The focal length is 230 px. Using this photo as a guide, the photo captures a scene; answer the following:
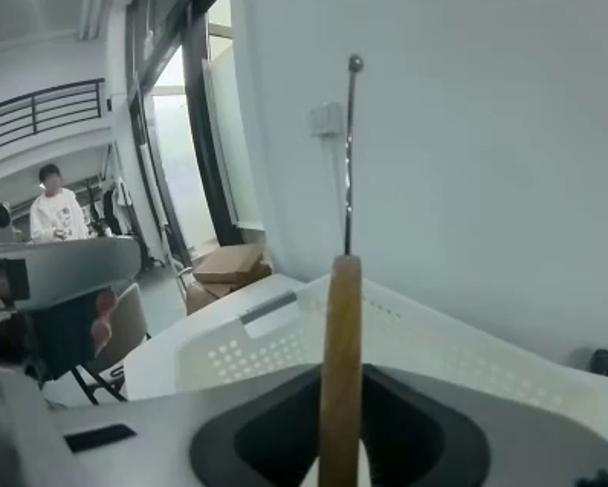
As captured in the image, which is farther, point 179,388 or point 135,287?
point 135,287

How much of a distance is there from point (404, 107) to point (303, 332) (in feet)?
1.68

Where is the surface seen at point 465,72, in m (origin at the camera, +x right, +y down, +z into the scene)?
(0.305, -0.351, 0.329)

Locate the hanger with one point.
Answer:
(339, 361)

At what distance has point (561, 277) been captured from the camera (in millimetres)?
306

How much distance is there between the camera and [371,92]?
48.7 centimetres

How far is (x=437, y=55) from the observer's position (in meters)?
0.35

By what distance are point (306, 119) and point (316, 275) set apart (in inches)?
21.49

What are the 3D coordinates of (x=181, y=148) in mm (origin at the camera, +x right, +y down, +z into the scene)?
(-1612, -1209, 2791)

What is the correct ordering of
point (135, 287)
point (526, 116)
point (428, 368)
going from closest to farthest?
point (428, 368) < point (526, 116) < point (135, 287)

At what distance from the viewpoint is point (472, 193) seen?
407 mm

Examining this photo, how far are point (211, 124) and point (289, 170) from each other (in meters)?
1.24

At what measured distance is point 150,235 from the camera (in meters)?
3.37

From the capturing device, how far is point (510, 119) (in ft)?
0.99

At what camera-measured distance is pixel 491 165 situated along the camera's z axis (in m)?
0.36

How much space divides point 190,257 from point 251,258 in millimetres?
2554

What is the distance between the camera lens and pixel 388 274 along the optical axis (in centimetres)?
64.7

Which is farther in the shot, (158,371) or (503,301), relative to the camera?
(158,371)
